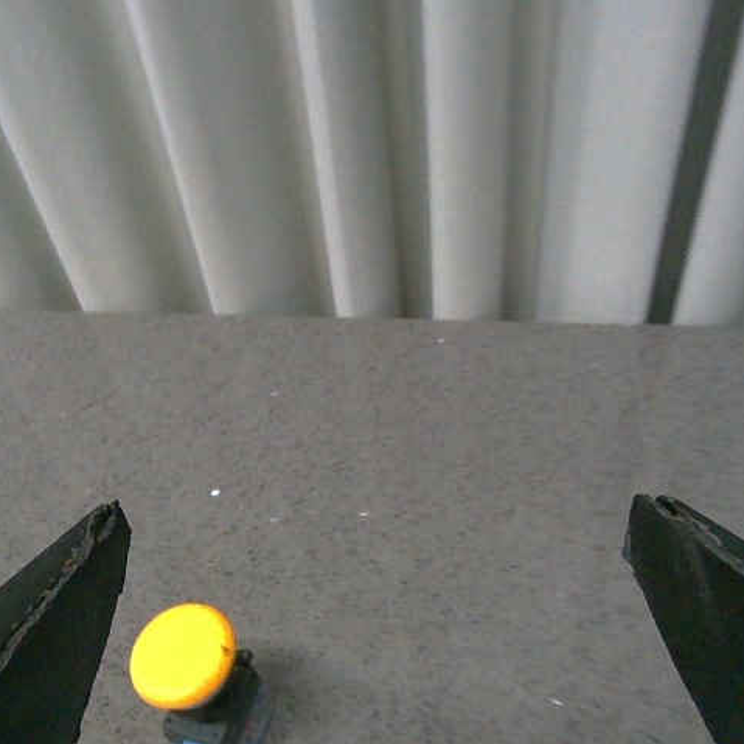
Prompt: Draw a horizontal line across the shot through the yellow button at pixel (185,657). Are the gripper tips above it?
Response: Yes.

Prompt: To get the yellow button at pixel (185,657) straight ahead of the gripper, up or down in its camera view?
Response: Down, as the camera sees it.

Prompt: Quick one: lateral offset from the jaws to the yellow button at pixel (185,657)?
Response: That's 2.1 inches left.

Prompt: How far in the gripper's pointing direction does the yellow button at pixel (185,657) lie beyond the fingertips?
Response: About 2.6 inches.

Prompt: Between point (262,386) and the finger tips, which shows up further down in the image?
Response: In the image, the finger tips appear further down.

